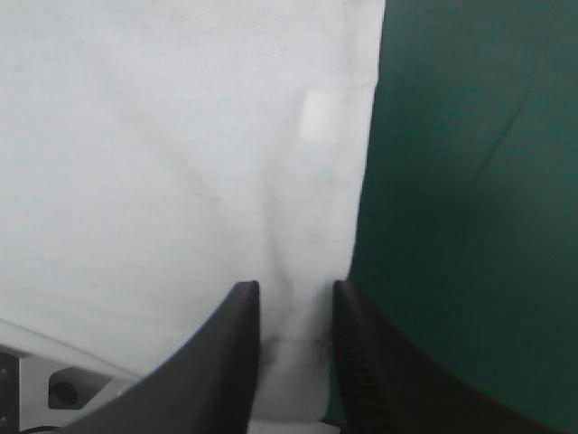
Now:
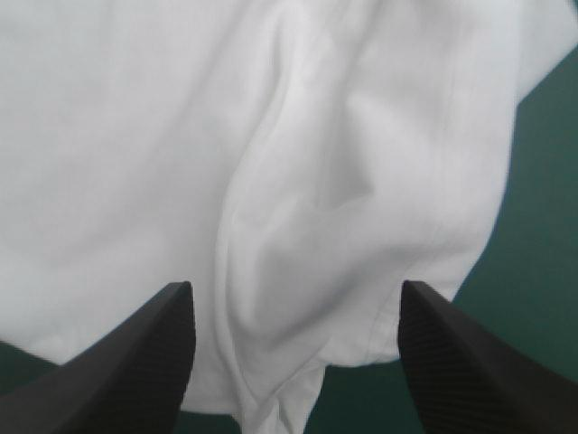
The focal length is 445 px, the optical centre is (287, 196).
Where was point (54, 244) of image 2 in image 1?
out of view
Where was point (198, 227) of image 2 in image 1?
out of view
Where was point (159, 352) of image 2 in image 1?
on the gripper
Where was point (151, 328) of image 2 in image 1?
on the gripper
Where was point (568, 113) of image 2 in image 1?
out of view
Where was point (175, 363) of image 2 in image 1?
on the gripper
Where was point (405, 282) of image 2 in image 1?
on the gripper
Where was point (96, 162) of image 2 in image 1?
out of view
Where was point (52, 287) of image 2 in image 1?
out of view
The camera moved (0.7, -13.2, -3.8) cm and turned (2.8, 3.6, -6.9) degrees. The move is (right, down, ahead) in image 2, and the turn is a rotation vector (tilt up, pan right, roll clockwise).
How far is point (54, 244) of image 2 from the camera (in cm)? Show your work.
Same point in image 1: out of view, so can't triangulate
Depth ≈ 21.0 cm
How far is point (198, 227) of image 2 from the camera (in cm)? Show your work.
Same point in image 1: out of view, so can't triangulate
Depth ≈ 19.6 cm
